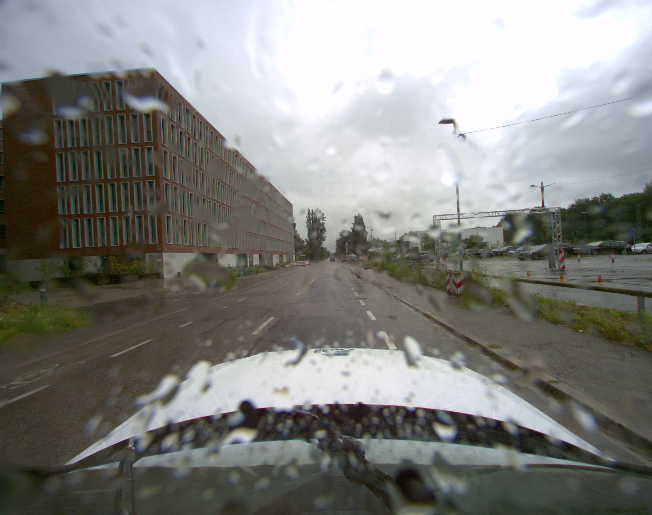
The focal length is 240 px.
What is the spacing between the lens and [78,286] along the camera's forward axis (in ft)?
62.0

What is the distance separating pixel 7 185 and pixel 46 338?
112 ft

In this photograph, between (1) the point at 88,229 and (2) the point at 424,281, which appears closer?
(2) the point at 424,281

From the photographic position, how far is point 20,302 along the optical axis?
9.15m

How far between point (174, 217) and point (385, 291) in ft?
82.2

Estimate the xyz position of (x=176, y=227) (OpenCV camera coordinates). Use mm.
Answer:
(-17105, -3123, 27057)

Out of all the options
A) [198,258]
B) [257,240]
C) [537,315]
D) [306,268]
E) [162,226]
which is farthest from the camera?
[306,268]

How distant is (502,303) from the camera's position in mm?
6618

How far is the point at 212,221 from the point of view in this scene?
34.2 meters

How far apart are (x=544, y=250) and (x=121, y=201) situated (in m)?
35.3

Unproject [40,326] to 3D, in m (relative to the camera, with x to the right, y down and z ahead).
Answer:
(-7.38, 1.77, 6.21)

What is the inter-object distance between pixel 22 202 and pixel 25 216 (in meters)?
1.50

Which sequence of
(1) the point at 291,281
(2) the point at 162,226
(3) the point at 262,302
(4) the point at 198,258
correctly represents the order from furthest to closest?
(4) the point at 198,258 → (2) the point at 162,226 → (1) the point at 291,281 → (3) the point at 262,302

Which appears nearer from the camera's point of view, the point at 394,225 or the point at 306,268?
the point at 394,225

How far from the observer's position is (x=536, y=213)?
13.5 meters

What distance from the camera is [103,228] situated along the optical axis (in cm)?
2555

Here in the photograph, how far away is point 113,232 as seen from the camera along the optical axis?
25.0 metres

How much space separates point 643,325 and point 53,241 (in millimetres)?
39564

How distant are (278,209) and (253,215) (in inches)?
771

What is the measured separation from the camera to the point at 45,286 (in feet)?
30.5

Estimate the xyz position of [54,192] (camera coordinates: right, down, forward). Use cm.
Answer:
(-2839, -648, 2508)

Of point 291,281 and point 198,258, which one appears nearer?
point 291,281

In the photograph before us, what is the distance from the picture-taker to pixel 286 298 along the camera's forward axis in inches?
404
